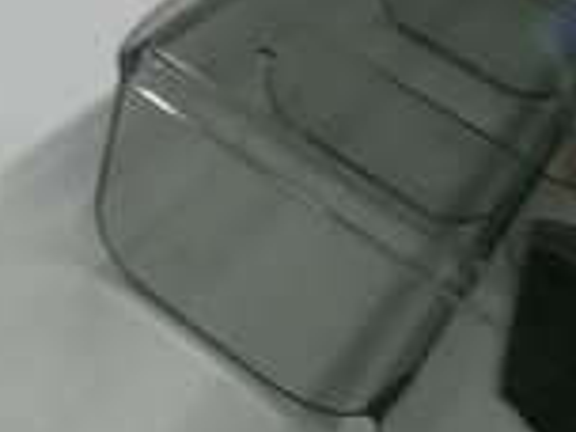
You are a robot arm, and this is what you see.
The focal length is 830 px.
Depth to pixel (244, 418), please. 14.5 cm or so.
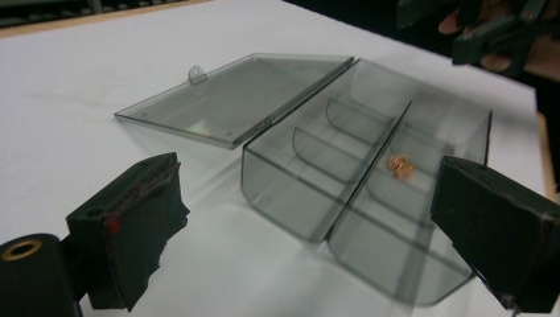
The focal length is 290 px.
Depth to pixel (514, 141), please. 29.5 cm or so.
